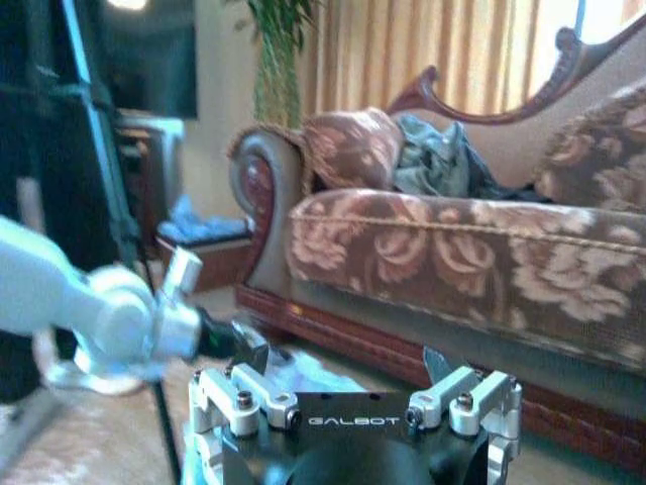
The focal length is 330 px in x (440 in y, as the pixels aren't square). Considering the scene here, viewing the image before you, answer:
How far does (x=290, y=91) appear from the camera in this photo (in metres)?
2.136

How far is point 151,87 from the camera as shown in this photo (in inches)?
90.34

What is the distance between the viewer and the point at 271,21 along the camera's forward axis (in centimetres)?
203.2

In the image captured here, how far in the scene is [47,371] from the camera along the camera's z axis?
0.965m

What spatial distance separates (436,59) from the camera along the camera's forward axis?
2161mm

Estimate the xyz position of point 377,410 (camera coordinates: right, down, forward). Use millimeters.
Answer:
(21, 49, 134)

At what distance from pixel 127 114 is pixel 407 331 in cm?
221.0

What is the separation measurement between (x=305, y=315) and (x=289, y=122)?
1333 mm

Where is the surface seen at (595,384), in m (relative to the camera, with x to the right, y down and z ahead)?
(0.583, 0.219, 0.707)

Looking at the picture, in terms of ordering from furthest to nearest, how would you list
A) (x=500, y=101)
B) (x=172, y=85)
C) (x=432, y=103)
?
(x=172, y=85) → (x=500, y=101) → (x=432, y=103)

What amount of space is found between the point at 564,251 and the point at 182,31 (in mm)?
2562

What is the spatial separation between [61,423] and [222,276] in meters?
0.946

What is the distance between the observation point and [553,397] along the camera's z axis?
750 mm

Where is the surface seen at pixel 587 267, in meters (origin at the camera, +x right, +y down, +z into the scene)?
(0.509, 0.026, 0.634)

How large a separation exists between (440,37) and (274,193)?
162.8cm

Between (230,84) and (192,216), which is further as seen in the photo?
(230,84)

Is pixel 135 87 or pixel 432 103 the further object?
pixel 135 87

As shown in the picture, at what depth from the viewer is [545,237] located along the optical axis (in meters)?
0.677

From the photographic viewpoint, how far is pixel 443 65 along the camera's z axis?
2172 mm

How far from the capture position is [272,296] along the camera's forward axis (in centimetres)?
119.6

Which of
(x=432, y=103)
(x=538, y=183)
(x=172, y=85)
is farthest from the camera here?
(x=172, y=85)

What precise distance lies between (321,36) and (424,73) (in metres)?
1.234

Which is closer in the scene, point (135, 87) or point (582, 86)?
point (582, 86)
